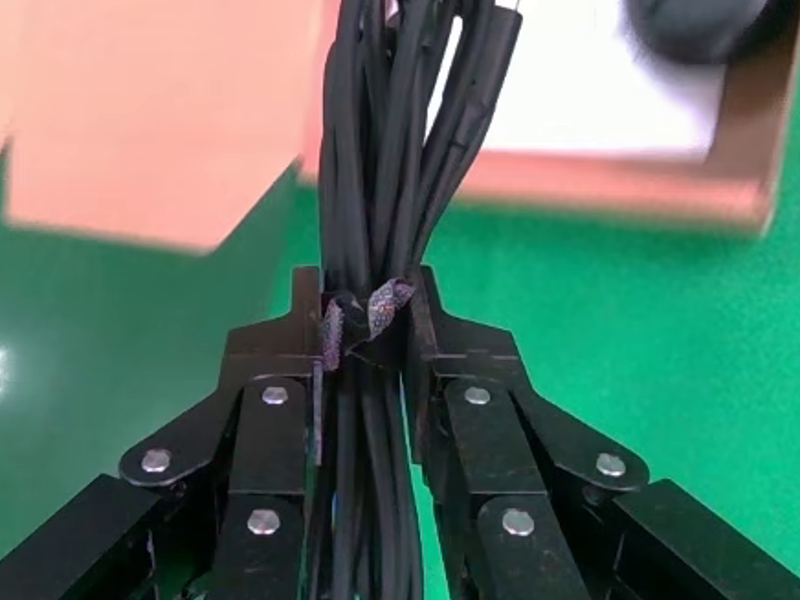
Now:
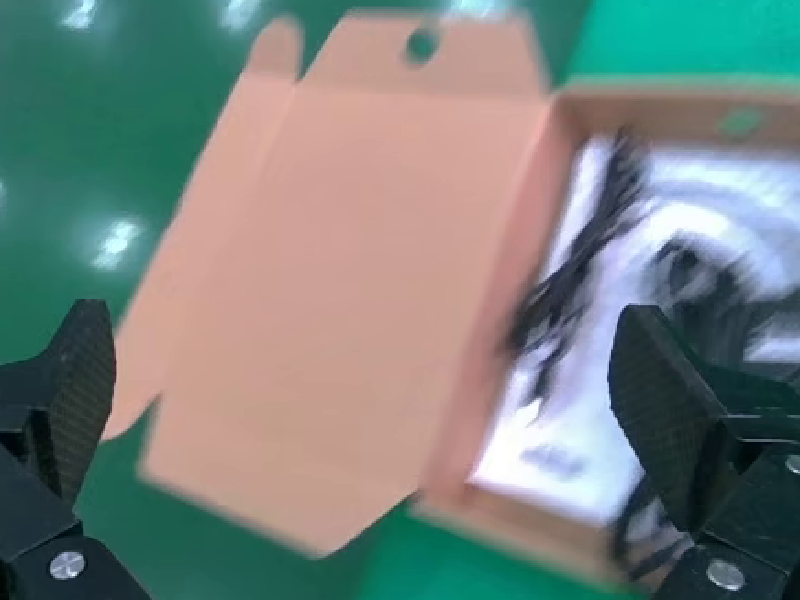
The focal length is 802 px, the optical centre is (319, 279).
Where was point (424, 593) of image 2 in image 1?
hidden
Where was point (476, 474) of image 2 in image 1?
hidden
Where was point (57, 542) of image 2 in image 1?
on the gripper
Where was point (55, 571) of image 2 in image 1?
on the gripper
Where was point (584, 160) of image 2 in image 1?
out of view
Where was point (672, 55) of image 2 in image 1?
out of view
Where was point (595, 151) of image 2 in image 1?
out of view
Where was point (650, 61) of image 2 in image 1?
out of view
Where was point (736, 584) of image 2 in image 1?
on the gripper
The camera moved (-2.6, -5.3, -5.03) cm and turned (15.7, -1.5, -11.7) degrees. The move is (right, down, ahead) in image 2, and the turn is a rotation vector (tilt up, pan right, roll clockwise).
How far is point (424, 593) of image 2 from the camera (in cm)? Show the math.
Match in image 1: hidden, so can't triangulate
Depth ≈ 38.6 cm
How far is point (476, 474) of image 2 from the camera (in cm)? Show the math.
Match in image 1: hidden, so can't triangulate
Depth ≈ 39.2 cm
